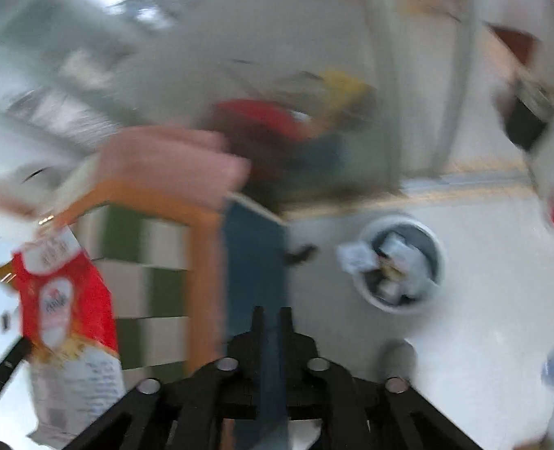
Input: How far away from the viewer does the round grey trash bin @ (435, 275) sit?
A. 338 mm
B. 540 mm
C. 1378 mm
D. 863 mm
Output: B
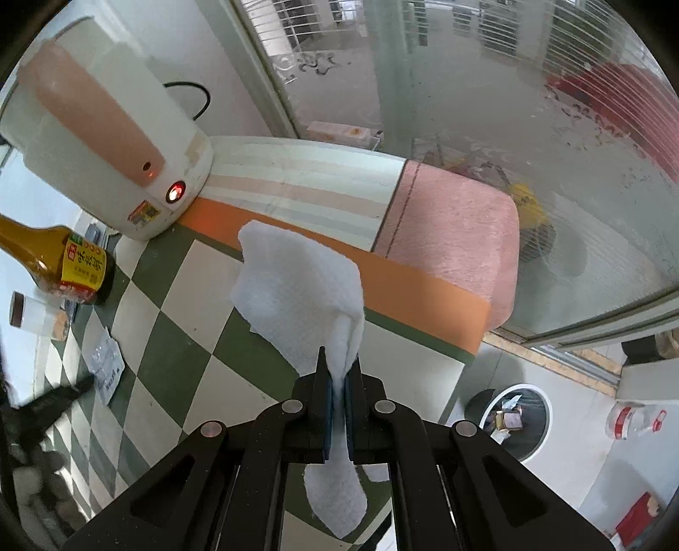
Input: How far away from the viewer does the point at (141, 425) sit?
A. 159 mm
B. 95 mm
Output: A
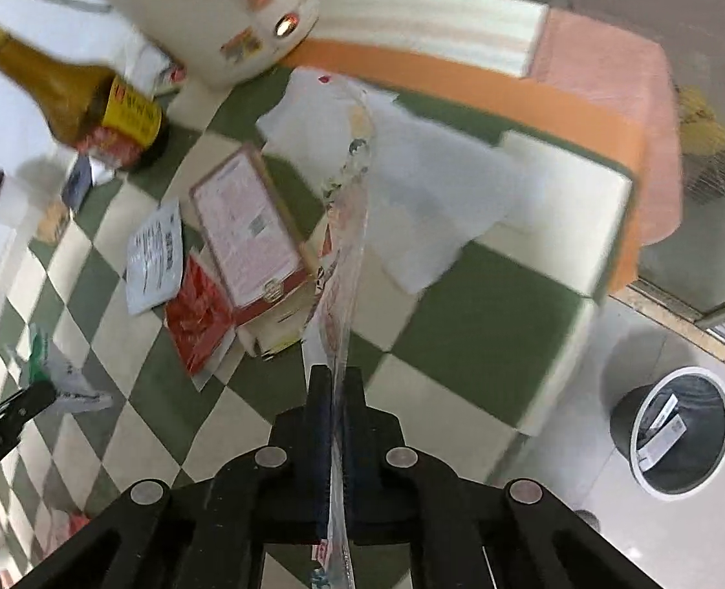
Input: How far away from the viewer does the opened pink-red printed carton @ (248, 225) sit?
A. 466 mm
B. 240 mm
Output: B
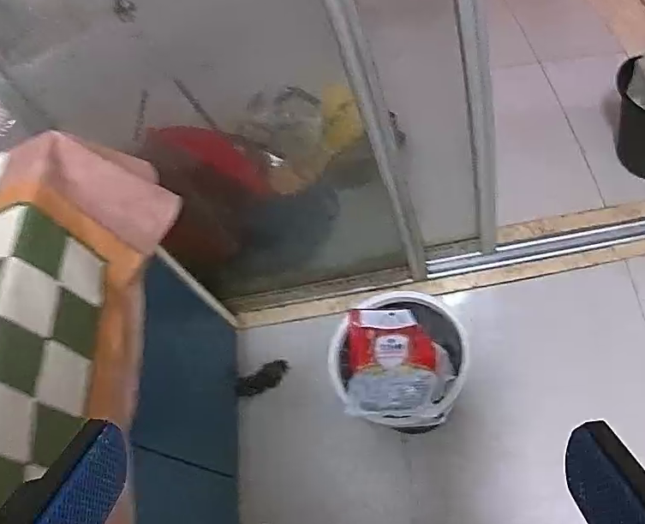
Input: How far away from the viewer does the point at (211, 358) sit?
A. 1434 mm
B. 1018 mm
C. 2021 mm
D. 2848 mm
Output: B
